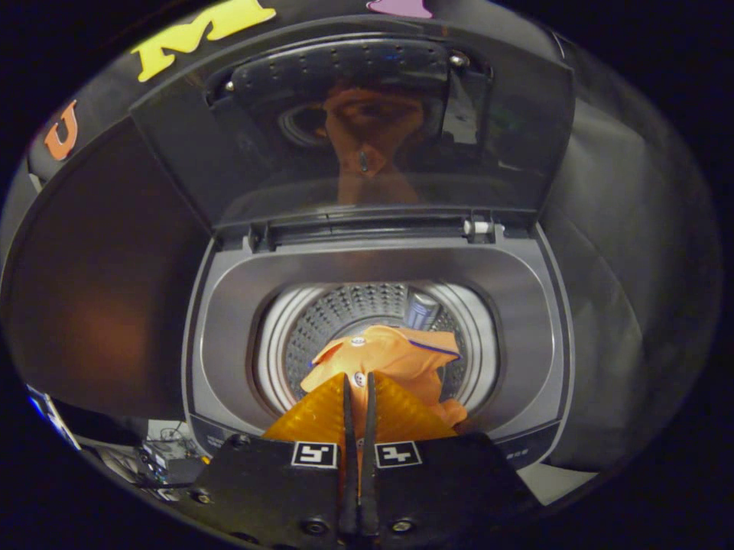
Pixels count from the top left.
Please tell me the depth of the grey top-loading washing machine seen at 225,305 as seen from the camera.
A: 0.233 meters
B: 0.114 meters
A

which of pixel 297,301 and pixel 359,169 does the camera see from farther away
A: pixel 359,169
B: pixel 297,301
B

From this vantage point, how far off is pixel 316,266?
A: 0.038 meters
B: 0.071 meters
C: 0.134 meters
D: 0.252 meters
D

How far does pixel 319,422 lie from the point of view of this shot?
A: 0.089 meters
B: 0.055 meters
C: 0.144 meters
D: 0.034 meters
A

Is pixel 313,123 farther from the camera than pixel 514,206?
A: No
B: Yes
A

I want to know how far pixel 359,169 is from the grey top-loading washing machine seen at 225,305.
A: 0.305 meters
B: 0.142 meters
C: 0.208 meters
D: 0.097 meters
C

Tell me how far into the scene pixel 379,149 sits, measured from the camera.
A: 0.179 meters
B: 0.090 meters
A

